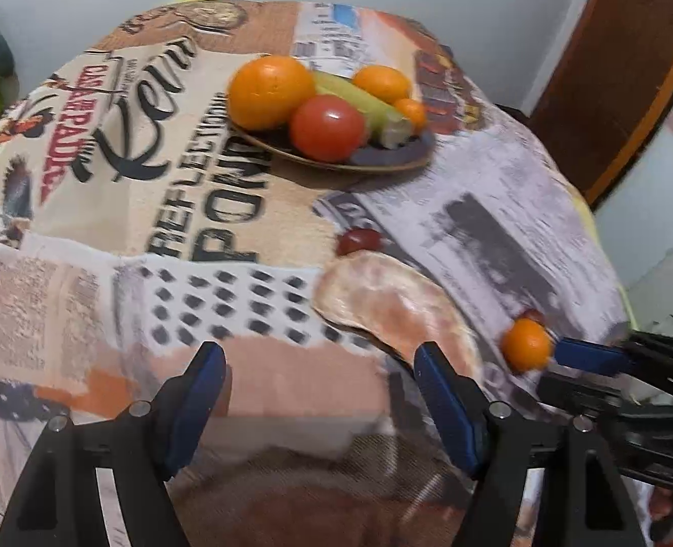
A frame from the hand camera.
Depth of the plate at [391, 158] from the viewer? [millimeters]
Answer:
about 237 mm
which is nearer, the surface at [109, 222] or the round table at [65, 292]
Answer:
the round table at [65, 292]
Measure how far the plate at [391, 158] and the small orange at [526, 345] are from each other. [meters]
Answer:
about 0.170 m
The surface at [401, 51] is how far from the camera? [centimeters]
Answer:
about 39.2 cm
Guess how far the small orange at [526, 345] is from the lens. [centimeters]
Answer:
about 15.6 cm
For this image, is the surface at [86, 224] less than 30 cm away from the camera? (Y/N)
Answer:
Y
